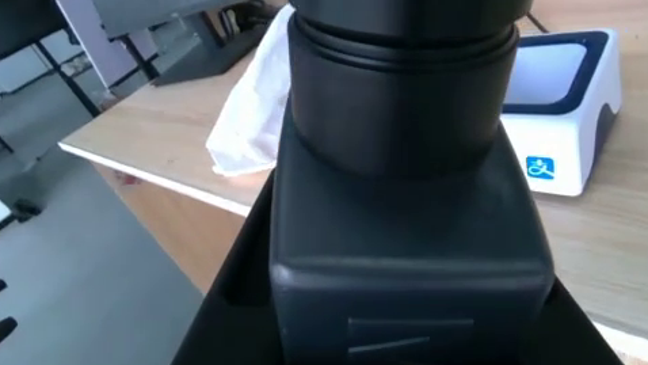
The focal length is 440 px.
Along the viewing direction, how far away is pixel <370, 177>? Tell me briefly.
Roughly 2.7 in.
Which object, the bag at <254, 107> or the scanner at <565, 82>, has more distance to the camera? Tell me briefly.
The bag is deeper.
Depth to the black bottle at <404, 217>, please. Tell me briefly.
Around 2.5 in.
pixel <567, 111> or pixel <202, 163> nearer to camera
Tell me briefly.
That's pixel <567, 111>.
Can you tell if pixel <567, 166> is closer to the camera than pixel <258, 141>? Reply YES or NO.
YES
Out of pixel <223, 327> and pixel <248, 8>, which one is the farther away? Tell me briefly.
Pixel <248, 8> lies farther out.
